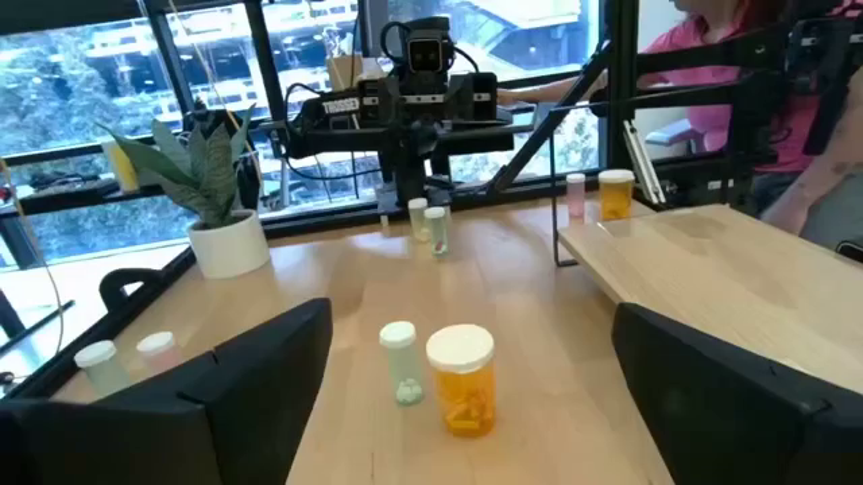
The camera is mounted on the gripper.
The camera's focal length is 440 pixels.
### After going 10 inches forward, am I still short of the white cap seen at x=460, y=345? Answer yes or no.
no

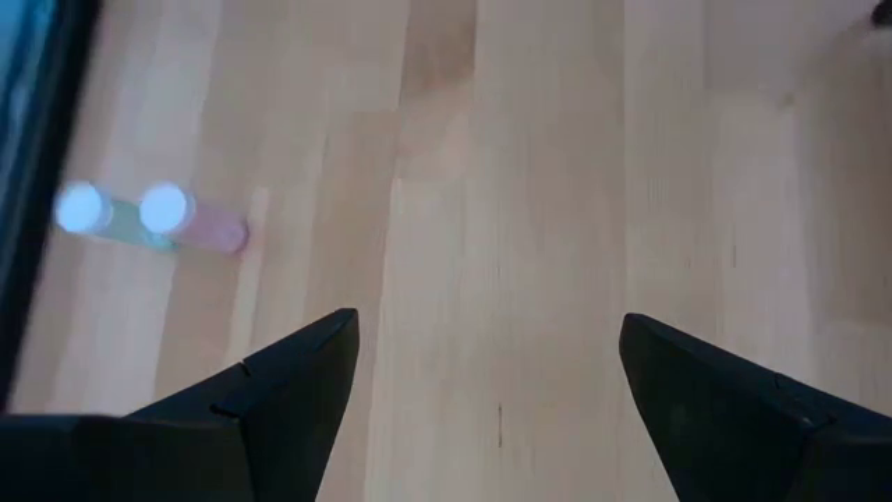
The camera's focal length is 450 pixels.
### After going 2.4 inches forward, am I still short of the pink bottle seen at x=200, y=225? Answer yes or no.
yes

